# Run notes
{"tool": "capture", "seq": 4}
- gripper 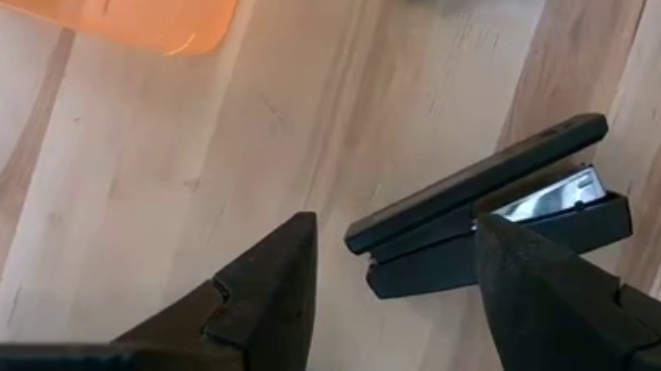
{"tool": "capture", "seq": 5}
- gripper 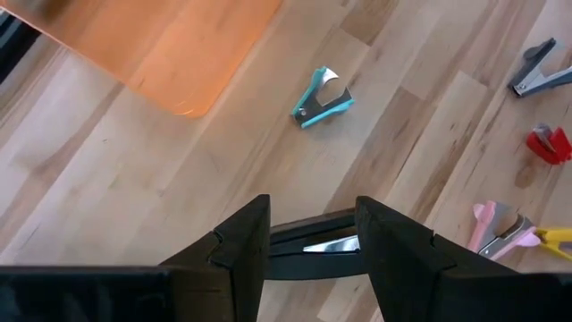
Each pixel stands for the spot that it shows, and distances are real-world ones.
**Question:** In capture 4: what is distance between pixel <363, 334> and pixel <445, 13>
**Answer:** 0.161 m.

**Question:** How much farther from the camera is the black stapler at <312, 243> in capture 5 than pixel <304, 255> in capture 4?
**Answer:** 0.155 m.

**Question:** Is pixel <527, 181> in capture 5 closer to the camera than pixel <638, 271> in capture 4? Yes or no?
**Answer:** No.

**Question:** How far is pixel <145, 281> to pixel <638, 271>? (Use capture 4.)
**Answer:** 0.242 m.

